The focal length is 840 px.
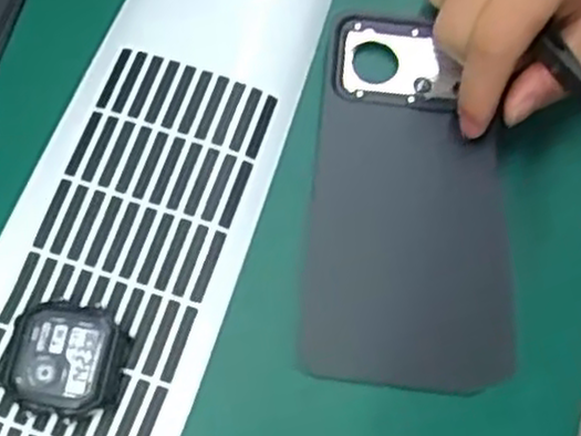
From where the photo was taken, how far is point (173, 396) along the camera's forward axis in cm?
30.9

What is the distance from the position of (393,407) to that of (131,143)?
14.6 centimetres

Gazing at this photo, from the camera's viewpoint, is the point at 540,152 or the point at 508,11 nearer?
the point at 508,11

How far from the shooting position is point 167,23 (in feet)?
1.146

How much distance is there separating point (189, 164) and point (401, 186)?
8.7 cm

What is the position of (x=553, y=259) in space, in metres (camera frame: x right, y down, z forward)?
(0.104, 0.016, 0.335)

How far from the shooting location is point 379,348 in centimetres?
32.3

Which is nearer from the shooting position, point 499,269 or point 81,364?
point 81,364

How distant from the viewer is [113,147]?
339 mm

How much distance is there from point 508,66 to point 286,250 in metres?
0.110

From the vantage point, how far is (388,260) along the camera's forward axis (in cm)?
33.7

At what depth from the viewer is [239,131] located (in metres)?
0.341

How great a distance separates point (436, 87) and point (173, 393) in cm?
16.5

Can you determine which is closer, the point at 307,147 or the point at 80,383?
the point at 80,383

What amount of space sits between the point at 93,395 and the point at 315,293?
0.092 metres

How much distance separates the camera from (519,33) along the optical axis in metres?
0.309

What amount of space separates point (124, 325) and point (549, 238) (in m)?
0.171

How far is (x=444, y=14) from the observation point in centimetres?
32.8

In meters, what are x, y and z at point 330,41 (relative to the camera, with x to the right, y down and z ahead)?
(0.017, -0.075, 0.357)

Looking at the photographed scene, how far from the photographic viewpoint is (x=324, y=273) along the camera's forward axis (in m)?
0.333

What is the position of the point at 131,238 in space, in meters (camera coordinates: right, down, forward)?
(-0.062, 0.008, 0.329)
